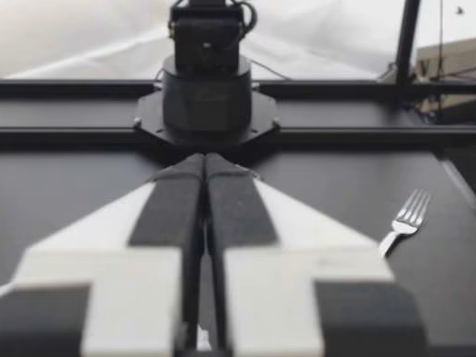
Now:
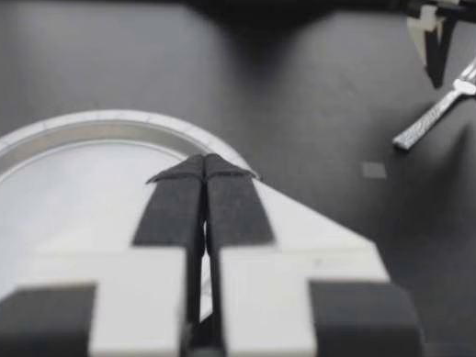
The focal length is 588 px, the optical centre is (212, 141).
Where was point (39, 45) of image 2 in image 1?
out of view
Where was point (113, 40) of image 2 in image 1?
[64, 196]
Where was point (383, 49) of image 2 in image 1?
[325, 190]
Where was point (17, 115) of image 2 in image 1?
out of view
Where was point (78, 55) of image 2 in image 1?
[29, 213]
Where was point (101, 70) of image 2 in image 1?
[52, 228]
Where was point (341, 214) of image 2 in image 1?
out of view
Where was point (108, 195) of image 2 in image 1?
out of view
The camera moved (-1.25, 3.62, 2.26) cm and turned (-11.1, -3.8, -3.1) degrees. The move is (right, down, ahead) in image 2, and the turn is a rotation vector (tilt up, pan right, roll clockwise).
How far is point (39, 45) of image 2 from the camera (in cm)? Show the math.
In image 1: out of view, so can't triangulate
Estimated depth: about 65.3 cm
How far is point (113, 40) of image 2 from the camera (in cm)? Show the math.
In image 1: (64, 196)
Lens distortion: small
With the camera's turn undone = (64, 196) rotated by (11.1, 3.8, 3.1) degrees = (105, 75)
Parallax in y = 75 - 40 = 35 px
Pixels from centre = 75 - 141 = -66 px
Depth = (focal length * move down - pixels from centre * move ahead) / parallax = (588 * 3.62 - (-66) * 2.26) / 35 = (2128.56 - (-149.16)) / 35 = 2277.72 / 35 = 65.1 cm
